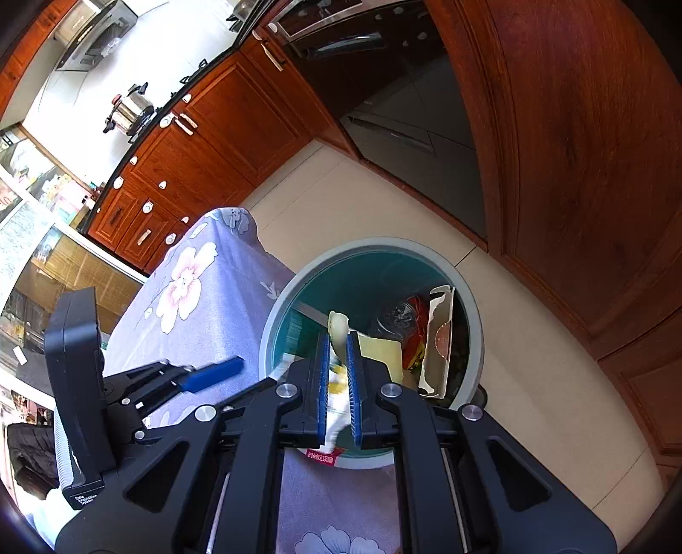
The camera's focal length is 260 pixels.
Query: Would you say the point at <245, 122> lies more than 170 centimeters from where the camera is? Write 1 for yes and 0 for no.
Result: 0
